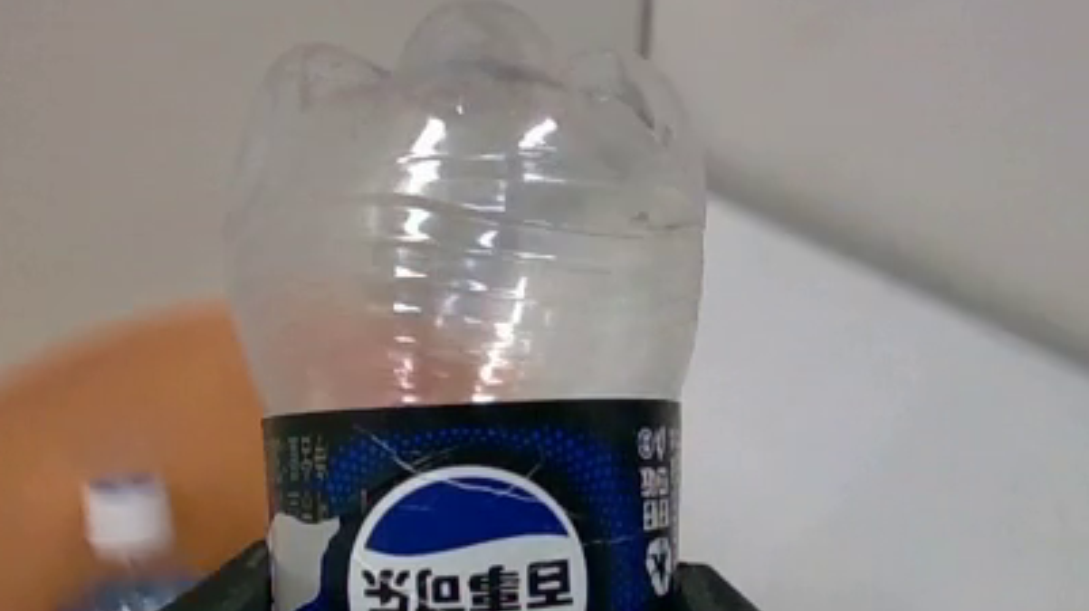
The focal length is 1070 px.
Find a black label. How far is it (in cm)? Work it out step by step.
Location: (473, 558)
Endpoints: (275, 602), (671, 586)
Apparent size = √((671 − 275)² + (602 − 586)²) = 396 px
Real size ≈ 4.7 cm
Distance = focal length × real size ÷ apparent size = 1070 × 4.7 ÷ 396 = 12.7 cm
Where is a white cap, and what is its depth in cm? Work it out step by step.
Location: (128, 520)
Endpoints: (84, 520), (168, 514)
Apparent size = √((168 − 84)² + (520 − 514)²) = 84 px
Real size ≈ 3.0 cm
Distance = focal length × real size ÷ apparent size = 1070 × 3.0 ÷ 84 = 38.2 cm
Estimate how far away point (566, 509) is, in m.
0.120
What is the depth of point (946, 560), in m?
0.584
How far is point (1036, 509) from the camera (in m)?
0.603
